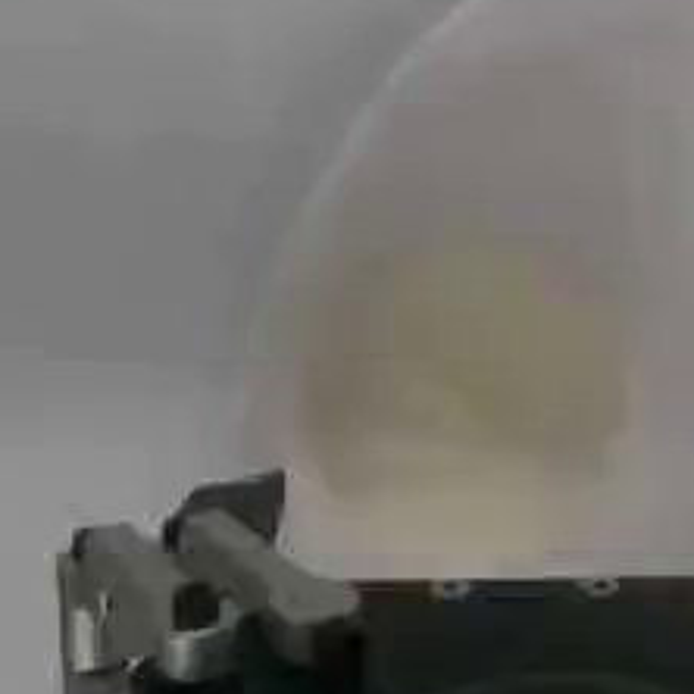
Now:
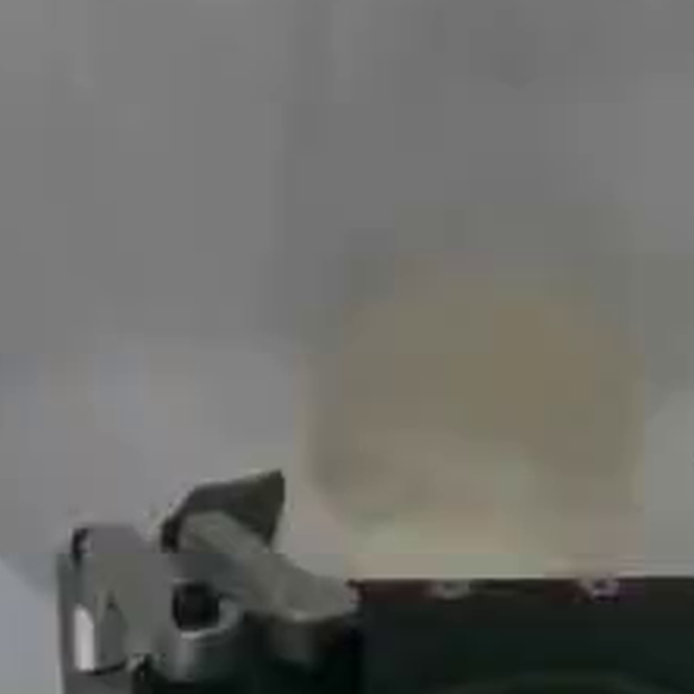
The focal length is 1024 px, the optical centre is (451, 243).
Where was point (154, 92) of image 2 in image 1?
[518, 432]
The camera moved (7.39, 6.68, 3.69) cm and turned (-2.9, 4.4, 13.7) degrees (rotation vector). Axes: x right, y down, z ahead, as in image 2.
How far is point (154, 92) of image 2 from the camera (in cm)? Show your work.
Same point in image 1: (518, 432)
Lens distortion: small
Without the rotation = (518, 432) rotated by (2.9, -4.4, -13.7) degrees = (476, 367)
Disparity in x = 476 - 154 = 322 px
Pixels from centre = 476 - 451 = 25 px
Depth = (focal length × move right - pixels from centre × move ahead) / disparity = (1024 × 7.39 - 25 × 3.69) / 322 = (7567.36 - 92.25) / 322 = 7475.11 / 322 = 23.2 cm
